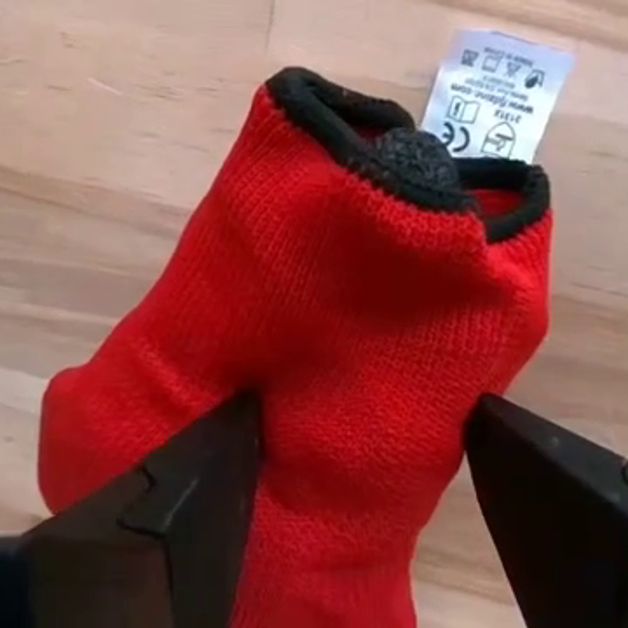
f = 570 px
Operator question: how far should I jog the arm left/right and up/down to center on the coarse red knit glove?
Roughly 0.2 inches to the left and 1.1 inches up.
